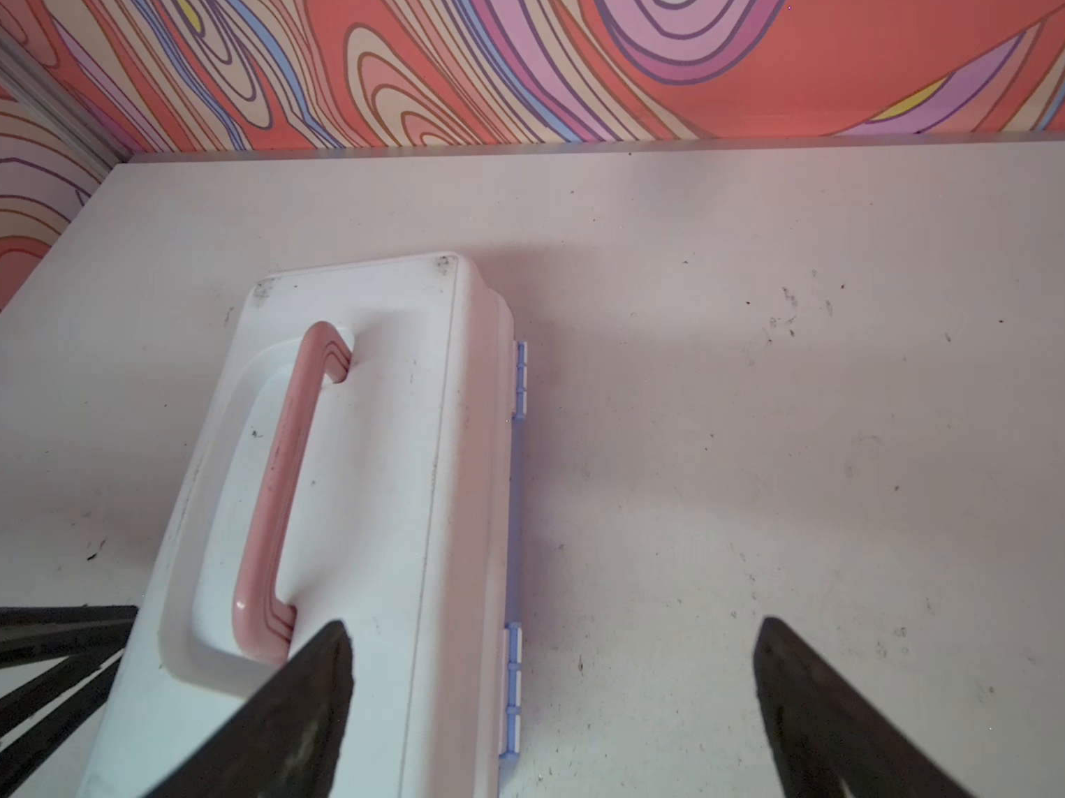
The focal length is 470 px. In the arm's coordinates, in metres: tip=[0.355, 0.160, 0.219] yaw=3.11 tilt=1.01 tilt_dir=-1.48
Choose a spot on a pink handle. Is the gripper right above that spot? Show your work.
Pink handle: pixel (280, 496)
Where the gripper would land: (606, 660)
Offset right in the picture ≈ -0.126 m
Offset up in the picture ≈ 0.057 m
Picture right, in the arm's axes = (cos(yaw), sin(yaw)) = (cos(3.11), sin(3.11)) = (-1.000, 0.032)
Picture up, in the arm's axes = (-sin(yaw), cos(yaw)) = (-0.032, -1.000)
Move = offset right × picture right + offset up × picture up = -0.126 × (-1.000, 0.032) + 0.057 × (-0.032, -1.000) = (0.124, -0.061) m
Target = tip + move = (0.355, 0.160) + (0.124, -0.061) = (0.479, 0.099) m
Distance to move = √(0.124² + (-0.061)²) = 0.138 m
Lined up (within 0.02 m)? 0.138 ≥ 0.02, so no
